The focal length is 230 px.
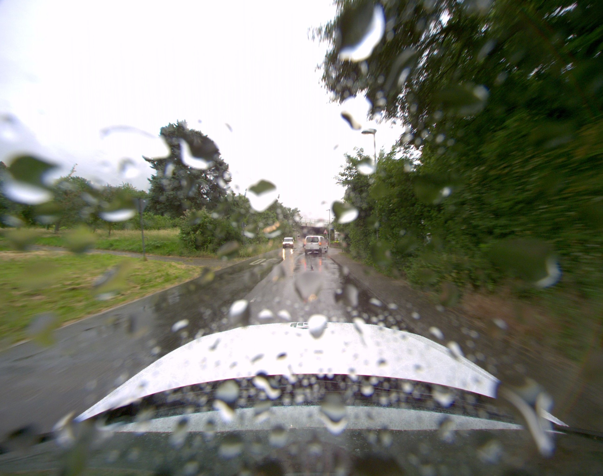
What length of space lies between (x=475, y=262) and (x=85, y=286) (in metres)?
9.61

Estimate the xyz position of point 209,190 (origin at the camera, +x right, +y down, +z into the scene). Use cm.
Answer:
(-1093, -511, 2554)

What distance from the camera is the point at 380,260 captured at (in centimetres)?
953

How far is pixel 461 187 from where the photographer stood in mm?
4535

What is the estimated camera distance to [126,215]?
42405mm

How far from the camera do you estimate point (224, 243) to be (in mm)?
18986

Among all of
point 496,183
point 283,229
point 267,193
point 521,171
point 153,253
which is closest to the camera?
point 521,171

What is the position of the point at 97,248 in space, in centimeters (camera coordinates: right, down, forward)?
(-1619, 89, 1754)

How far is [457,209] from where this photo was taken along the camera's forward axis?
4.73 metres

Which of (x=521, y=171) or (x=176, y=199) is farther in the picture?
(x=176, y=199)

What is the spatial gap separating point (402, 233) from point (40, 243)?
93.8 feet

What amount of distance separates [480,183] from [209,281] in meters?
17.9

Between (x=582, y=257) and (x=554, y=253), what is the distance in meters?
0.25

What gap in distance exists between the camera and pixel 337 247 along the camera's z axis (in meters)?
37.5

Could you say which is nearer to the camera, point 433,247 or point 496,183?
point 496,183

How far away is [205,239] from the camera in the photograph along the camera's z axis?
17.8 m

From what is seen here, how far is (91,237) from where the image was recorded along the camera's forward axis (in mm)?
21888

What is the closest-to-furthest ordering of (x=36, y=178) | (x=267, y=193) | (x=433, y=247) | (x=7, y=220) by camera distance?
(x=433, y=247) < (x=7, y=220) < (x=36, y=178) < (x=267, y=193)

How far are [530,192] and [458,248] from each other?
6.74 ft

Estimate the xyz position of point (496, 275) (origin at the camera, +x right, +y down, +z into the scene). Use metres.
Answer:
(3.66, 0.73, 4.33)

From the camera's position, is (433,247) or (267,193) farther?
(267,193)

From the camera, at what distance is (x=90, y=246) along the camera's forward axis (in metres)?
17.8

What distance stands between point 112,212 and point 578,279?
3137 cm
